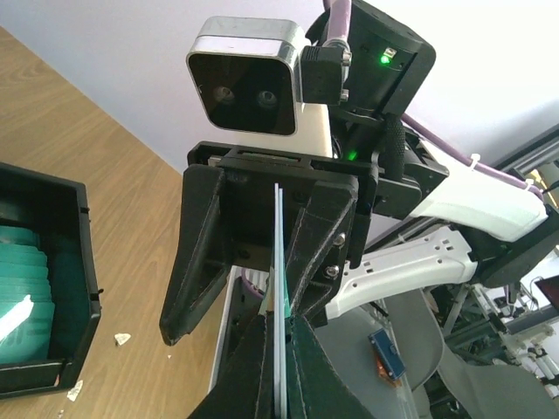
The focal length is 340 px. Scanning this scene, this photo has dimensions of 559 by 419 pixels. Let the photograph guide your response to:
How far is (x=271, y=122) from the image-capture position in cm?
15.3

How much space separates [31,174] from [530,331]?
122.81 inches

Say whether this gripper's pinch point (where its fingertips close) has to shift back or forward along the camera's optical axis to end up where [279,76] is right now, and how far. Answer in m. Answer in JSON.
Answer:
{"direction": "forward", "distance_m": 0.034}

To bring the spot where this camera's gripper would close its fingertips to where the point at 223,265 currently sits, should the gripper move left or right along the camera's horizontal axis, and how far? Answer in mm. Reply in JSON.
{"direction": "left", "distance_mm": 31}

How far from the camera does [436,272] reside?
0.410 metres

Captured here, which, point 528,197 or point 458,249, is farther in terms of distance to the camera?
point 458,249

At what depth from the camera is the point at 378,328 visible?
0.916 m

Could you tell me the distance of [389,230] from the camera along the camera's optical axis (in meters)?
0.779

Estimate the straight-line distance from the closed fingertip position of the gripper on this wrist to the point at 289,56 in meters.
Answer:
0.095

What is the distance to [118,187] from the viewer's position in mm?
488

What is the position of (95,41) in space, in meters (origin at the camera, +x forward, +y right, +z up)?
(0.544, -0.293, 0.276)

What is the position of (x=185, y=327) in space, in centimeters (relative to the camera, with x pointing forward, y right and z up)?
(13.9, -3.8, -4.7)

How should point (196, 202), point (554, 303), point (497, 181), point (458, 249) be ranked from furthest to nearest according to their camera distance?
point (554, 303)
point (458, 249)
point (497, 181)
point (196, 202)

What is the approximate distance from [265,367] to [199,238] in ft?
0.289

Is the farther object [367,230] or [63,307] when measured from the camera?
[63,307]

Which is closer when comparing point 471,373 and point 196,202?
point 196,202

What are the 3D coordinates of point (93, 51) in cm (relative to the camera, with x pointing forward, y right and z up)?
(55.2, -30.2, 26.4)

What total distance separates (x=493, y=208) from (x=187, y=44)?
0.495m

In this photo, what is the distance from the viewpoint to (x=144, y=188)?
52.9cm

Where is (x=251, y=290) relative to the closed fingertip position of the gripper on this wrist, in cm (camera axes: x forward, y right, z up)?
(47.1, -4.5, -9.3)

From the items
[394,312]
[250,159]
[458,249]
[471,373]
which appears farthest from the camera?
[471,373]

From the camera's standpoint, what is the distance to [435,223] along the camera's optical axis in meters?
0.727

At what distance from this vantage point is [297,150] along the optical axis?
0.616ft

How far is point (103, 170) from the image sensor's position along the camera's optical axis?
1.589ft

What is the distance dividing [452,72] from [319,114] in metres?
0.506

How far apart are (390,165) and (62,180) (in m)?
0.297

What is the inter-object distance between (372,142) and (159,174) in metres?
0.424
